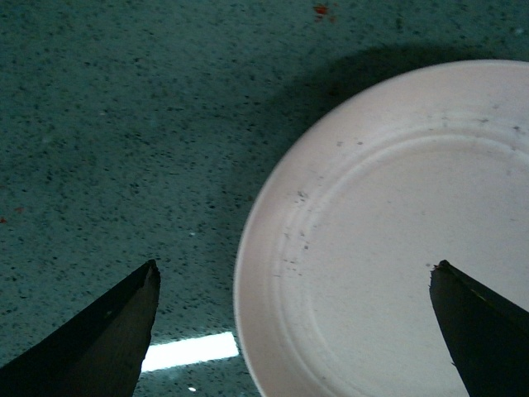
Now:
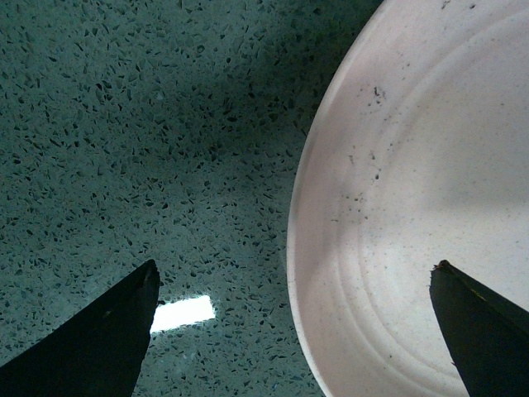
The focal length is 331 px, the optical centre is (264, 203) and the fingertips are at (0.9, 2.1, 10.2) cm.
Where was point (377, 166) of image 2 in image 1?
[305, 240]
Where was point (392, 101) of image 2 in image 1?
[312, 199]
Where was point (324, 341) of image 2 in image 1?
[267, 360]
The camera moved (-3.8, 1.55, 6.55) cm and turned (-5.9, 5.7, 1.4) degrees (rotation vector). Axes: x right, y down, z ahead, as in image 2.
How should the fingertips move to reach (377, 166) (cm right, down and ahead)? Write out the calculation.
In image 1: (305, 240)
Lens distortion: small
Corrected for the turn = (305, 240) rotated by (5.9, -5.7, -1.4) degrees = (272, 205)
Shift in x = 272 − 377 = -105 px
Pixels from centre = 272 − 264 = 8 px
Depth = (focal length × move right − pixels from centre × move ahead) / shift = (331 × (-3.8) − 8 × 6.55) / (-105) = (-1257.8 − 52.4) / (-105) = -1310.2 / (-105) = 12.5 cm
Right of the camera = (x − centre x) × depth / focal length = (377 − 264) × 12.5 / 331 = 4.3 cm
Down from the camera = (y − centre y) × depth / focal length = (166 − 203) × 12.5 / 331 = -1.4 cm
From the fingertips = (right, down, depth) − fingertips = (4.3, -1.4, 12.5) − (0.9, 2.1, 10.2) = (3.4, -3.5, 2.3) cm
If I closed now, would that point be between the fingertips? no
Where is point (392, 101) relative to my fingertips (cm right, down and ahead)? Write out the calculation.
In image 1: (312, 199)
Lens distortion: small
Corrected for the turn = (312, 199) rotated by (5.9, -5.7, -1.4) degrees = (278, 164)
Shift in x = 278 − 392 = -114 px
Pixels from centre = 278 − 264 = 14 px
Depth = (focal length × move right − pixels from centre × move ahead) / shift = (331 × (-3.8) − 14 × 6.55) / (-114) = (-1257.8 − 91.7) / (-114) = -1349.5 / (-114) = 11.8 cm
Right of the camera = (x − centre x) × depth / focal length = (392 − 264) × 11.8 / 331 = 4.6 cm
Down from the camera = (y − centre y) × depth / focal length = (101 − 203) × 11.8 / 331 = -3.6 cm
From the fingertips = (right, down, depth) − fingertips = (4.6, -3.6, 11.8) − (0.9, 2.1, 10.2) = (3.7, -5.7, 1.6) cm
If I closed now, would that point be between the fingertips? no
